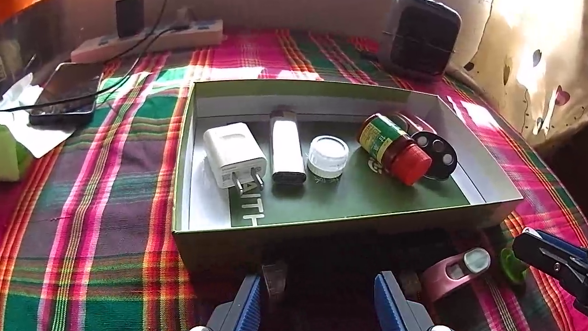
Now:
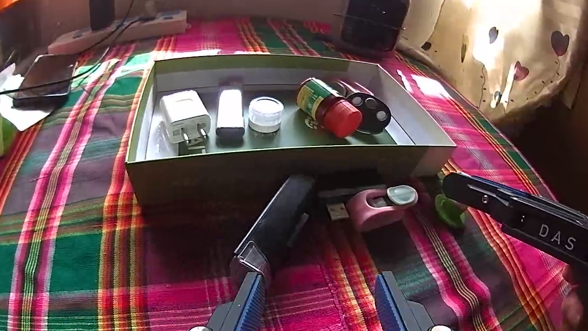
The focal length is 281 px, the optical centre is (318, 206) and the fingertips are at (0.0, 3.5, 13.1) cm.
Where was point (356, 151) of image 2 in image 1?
[435, 214]
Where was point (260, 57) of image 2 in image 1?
[314, 83]
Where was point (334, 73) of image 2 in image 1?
[392, 105]
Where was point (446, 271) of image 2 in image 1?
out of view
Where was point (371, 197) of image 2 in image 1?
[448, 266]
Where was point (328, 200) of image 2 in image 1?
[400, 266]
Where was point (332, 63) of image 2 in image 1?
[391, 93]
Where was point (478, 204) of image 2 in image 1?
[547, 269]
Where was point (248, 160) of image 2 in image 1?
[317, 227]
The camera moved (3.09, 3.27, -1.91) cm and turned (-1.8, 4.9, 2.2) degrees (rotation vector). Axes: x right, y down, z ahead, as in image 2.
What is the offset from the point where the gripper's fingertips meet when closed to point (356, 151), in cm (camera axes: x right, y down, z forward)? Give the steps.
Same point in image 1: (435, 214)
Lens distortion: too large to triangulate
Depth by eye ≈ 17.7 cm
Right of the camera = (x − centre x) × depth / focal length = (356 − 318) × 17.7 / 281 = 2.4 cm
Down from the camera = (y − centre y) × depth / focal length = (151 − 206) × 17.7 / 281 = -3.5 cm
From the fingertips = (right, down, depth) − fingertips = (2.4, -3.5, 17.7) − (0.0, 3.5, 13.1) = (2.4, -7.0, 4.6) cm
Between the fingers? no
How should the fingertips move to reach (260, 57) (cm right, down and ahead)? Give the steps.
Same point in image 1: (314, 83)
Lens distortion: too large to triangulate
Depth by eye ≈ 24.1 cm
Right of the camera ≈ -5.6 cm
Down from the camera ≈ -14.5 cm
From the fingertips = (right, down, depth) − fingertips = (-5.6, -14.5, 24.1) − (0.0, 3.5, 13.1) = (-5.6, -18.0, 11.0) cm
Between the fingers? no
